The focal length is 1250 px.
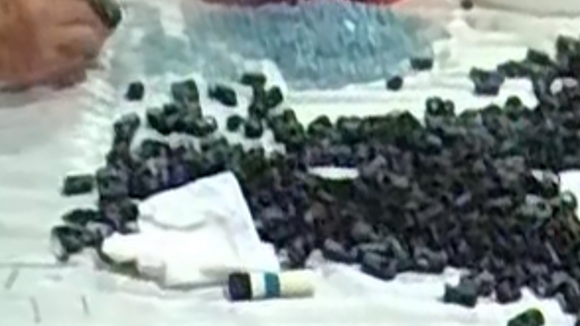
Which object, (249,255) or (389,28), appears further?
(389,28)

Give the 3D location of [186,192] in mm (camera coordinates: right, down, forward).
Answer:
(-65, 19, 782)

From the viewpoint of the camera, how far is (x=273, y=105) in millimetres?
969

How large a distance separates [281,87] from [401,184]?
0.24m

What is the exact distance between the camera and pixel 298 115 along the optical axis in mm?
960

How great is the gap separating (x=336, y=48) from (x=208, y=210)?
1.088ft

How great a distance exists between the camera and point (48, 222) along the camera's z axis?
78.0cm

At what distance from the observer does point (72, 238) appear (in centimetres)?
76.6

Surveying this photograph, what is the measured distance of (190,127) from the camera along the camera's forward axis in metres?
0.96

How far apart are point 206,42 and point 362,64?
17.3 centimetres

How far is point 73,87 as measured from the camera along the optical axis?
1.01m

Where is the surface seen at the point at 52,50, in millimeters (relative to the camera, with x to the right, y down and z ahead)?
(-193, -91, 1007)

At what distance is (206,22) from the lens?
1207 mm

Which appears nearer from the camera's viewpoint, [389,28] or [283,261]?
[283,261]

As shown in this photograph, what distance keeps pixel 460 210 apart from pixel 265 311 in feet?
0.49

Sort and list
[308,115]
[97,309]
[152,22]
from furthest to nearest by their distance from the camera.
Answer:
[152,22] → [308,115] → [97,309]

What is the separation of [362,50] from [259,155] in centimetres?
20.8

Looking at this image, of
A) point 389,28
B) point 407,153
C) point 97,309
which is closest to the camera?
point 97,309

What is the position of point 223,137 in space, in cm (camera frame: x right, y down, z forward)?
(-5.0, -1.9, 94.0)

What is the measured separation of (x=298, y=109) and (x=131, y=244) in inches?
10.29

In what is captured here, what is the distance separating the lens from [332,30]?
3.585ft

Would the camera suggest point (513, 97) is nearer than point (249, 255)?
No

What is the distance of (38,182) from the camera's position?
0.83 metres
